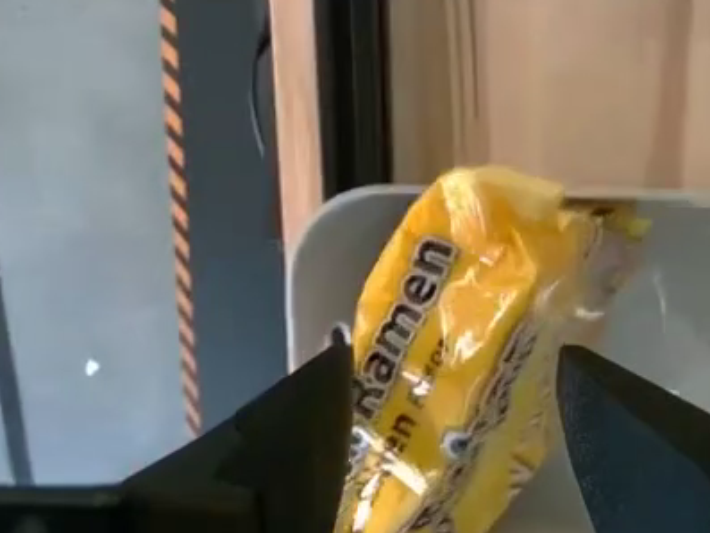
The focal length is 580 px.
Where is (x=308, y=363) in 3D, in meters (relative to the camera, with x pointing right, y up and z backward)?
(-0.007, -0.016, -0.094)

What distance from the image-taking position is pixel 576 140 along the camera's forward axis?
18.1cm

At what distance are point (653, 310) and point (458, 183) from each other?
0.344ft

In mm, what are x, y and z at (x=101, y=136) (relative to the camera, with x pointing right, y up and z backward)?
(-540, 278, -1301)

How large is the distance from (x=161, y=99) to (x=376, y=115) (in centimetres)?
114.2

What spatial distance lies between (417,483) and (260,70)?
0.505ft

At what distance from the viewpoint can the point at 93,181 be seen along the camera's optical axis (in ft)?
4.368

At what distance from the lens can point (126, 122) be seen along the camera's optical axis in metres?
1.269

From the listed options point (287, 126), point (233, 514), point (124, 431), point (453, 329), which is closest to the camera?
point (233, 514)

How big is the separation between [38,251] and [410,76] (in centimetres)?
145.0

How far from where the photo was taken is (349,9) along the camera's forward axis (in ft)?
0.622

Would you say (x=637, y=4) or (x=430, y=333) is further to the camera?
(x=637, y=4)

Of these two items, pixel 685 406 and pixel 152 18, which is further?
pixel 152 18

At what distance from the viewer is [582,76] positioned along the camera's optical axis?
0.177 meters

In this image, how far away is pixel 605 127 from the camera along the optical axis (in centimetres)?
17.7

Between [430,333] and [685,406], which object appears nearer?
[685,406]

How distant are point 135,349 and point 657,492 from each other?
1.434 m

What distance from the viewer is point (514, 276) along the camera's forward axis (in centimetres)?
11.3

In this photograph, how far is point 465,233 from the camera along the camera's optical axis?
117 millimetres

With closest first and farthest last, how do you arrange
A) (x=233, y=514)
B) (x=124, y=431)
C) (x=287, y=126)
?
(x=233, y=514), (x=287, y=126), (x=124, y=431)

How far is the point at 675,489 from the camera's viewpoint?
2.56 inches

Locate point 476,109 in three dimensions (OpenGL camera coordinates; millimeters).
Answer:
(41, 52, -191)

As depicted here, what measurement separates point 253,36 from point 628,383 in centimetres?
18.1
